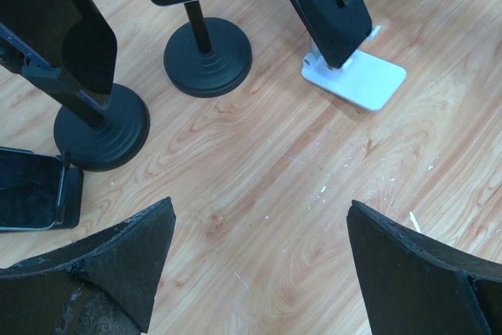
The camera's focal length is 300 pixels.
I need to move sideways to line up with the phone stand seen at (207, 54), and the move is 2.7 in left.
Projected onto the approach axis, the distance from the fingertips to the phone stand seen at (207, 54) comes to 10.4 in.
